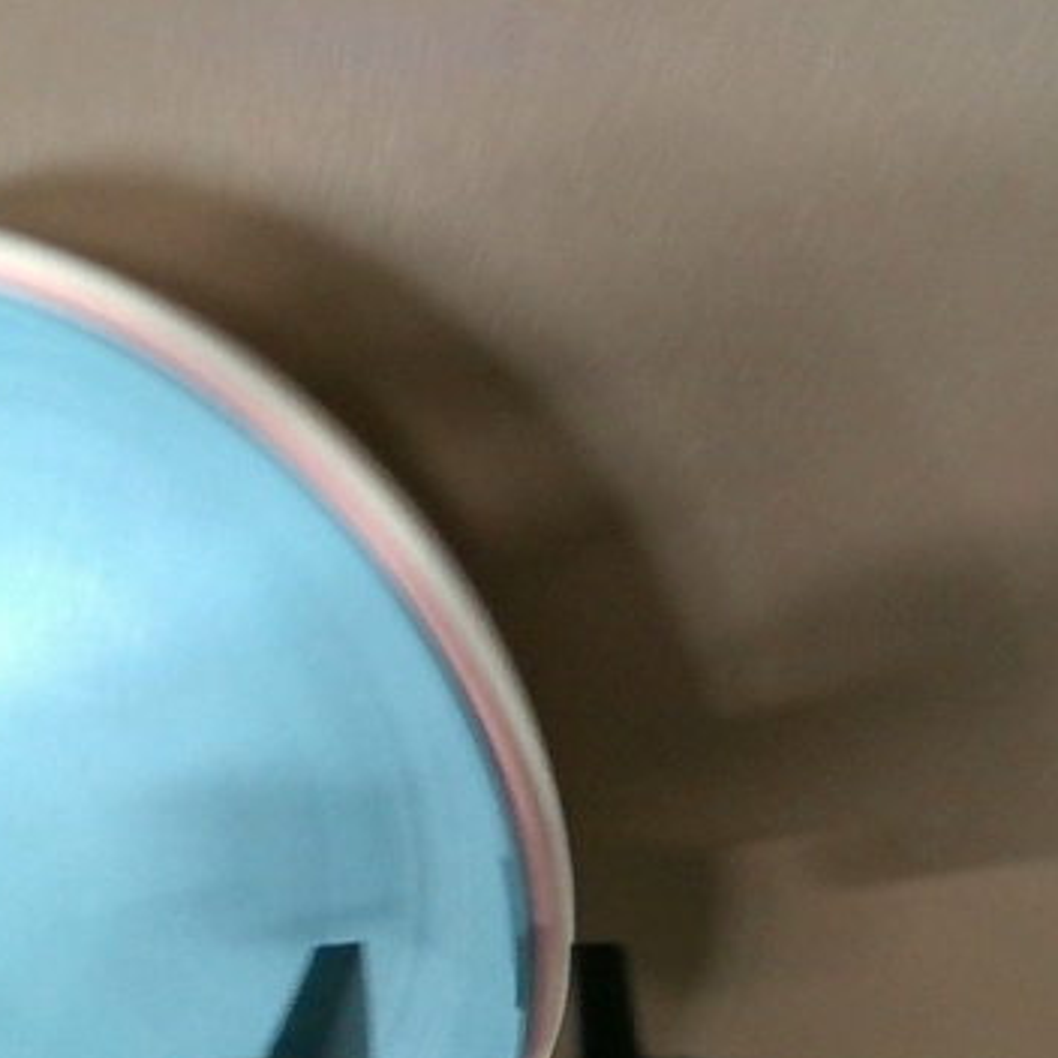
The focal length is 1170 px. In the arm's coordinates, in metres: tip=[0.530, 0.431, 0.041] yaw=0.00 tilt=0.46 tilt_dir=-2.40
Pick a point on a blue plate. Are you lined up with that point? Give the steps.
Blue plate: pixel (13, 716)
Going straight down, the gripper lands at: (493, 957)
Offset right in the picture ≈ -0.081 m
Offset up in the picture ≈ 0.027 m
Picture right, in the arm's axes = (cos(yaw), sin(yaw)) = (cos(0.00), sin(0.00)) = (1.000, 0.000)
Picture up, in the arm's axes = (-sin(yaw), cos(yaw)) = (0.000, 1.000)
Move = offset right × picture right + offset up × picture up = -0.081 × (1.000, 0.000) + 0.027 × (0.000, 1.000) = (-0.081, 0.027) m
New position = tip + move = (0.530, 0.431) + (-0.081, 0.027) = (0.449, 0.458) m
Length of the move = √((-0.081)² + 0.027²) = 0.085 m
Lined up (within 0.02 m)? 0.085 ≥ 0.02, so no
